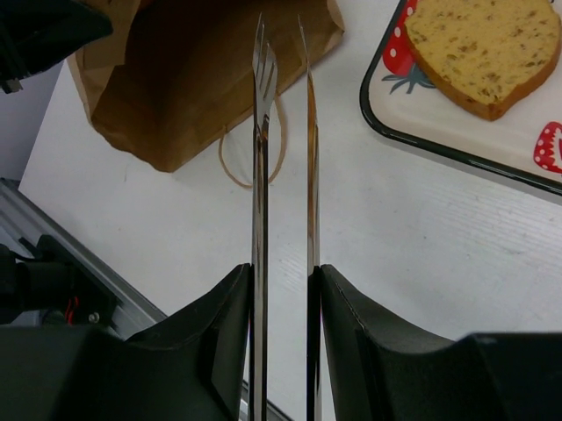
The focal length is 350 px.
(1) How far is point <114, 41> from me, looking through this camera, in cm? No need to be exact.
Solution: around 29 cm
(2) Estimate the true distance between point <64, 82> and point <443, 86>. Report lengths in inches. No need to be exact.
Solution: around 24 in
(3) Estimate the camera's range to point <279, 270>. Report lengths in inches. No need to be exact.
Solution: around 13 in
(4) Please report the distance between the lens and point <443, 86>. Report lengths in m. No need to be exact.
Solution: around 0.27 m
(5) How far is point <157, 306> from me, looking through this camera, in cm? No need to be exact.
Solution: around 41 cm
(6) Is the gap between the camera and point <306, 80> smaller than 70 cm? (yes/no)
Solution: yes
